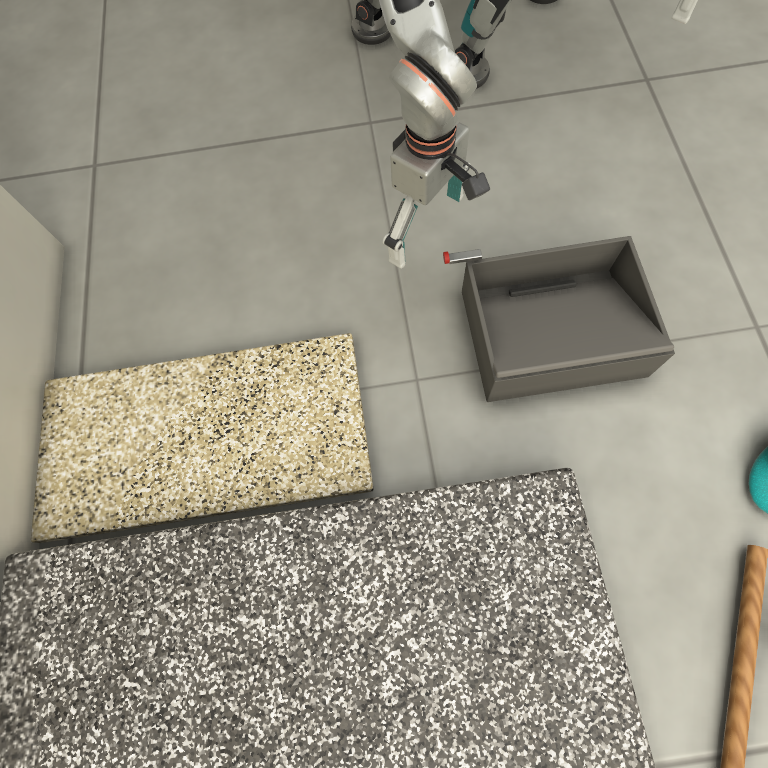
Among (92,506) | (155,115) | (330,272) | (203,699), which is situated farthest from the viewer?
(155,115)

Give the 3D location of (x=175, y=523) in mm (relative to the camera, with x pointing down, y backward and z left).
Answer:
(226, -862, 338)

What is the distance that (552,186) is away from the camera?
3.464 ft

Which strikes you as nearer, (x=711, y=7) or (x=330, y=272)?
(x=330, y=272)

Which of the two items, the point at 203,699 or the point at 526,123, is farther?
the point at 526,123

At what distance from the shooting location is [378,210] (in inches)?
41.67

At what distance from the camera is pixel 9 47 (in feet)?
4.226

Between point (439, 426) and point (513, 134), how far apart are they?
25.72 inches

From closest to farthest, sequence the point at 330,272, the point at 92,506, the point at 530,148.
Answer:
the point at 92,506 → the point at 330,272 → the point at 530,148

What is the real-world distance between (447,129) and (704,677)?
2.673 feet

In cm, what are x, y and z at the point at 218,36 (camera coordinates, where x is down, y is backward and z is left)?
(-82.5, -126.2, 39.3)

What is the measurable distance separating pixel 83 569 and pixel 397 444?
500 mm

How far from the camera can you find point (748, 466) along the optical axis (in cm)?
84.4

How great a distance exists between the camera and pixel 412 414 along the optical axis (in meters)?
0.905

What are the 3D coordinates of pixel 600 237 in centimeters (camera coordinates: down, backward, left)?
(-27.8, -100.8, -41.1)

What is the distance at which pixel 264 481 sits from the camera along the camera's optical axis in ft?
2.798

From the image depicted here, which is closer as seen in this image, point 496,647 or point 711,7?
point 496,647

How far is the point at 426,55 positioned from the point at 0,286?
758mm

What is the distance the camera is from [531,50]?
1.190 meters

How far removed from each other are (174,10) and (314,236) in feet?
2.542

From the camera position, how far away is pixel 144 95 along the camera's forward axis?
120.6cm

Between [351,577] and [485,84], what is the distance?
3.445 ft

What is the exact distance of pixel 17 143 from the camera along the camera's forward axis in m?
1.175
